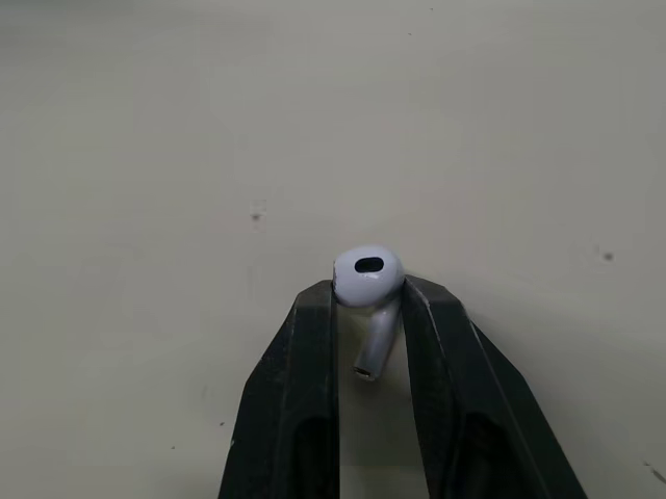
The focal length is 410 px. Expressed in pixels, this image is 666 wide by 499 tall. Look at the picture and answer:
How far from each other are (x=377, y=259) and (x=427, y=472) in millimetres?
46

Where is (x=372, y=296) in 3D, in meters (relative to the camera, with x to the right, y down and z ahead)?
(0.008, 0.010, 0.093)

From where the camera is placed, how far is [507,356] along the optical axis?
94 mm

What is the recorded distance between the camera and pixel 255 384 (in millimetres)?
67

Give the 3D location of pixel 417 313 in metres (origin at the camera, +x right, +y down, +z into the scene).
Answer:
(0.017, 0.012, 0.083)

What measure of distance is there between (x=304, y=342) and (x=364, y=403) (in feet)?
0.100

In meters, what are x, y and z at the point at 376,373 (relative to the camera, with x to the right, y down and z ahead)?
(0.009, 0.028, 0.093)

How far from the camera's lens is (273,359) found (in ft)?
0.233

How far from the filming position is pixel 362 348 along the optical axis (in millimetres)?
95

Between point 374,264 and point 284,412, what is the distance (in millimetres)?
45

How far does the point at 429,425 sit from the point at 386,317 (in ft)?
0.095

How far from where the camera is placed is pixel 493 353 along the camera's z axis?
6.8 cm

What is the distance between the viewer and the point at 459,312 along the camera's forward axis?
75 millimetres

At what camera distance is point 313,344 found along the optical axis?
70mm

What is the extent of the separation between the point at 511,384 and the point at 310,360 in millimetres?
32

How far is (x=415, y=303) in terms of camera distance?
86mm

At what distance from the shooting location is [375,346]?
95 millimetres
